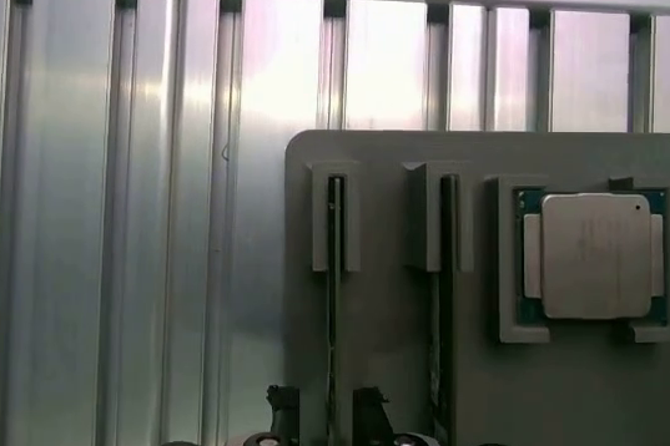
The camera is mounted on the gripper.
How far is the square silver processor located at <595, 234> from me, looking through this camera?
Looks like 16.5 cm.
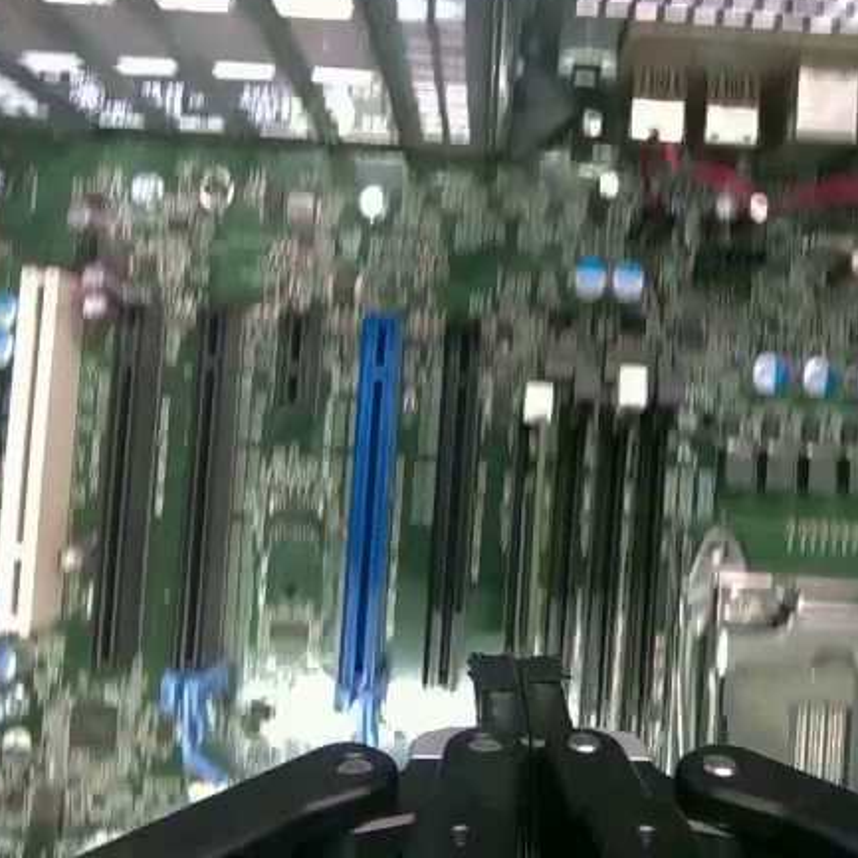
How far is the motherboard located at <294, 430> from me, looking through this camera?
Looks like 19.7 cm.
